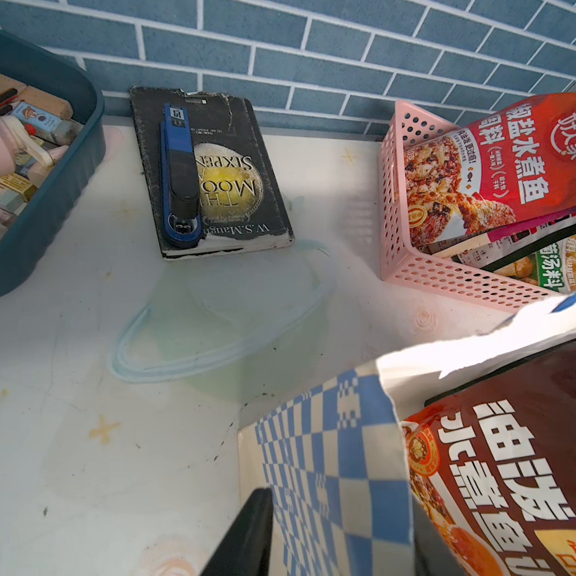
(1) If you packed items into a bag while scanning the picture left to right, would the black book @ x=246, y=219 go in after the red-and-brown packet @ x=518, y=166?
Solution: no
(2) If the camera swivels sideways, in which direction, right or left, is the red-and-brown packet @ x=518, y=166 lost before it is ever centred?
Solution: left
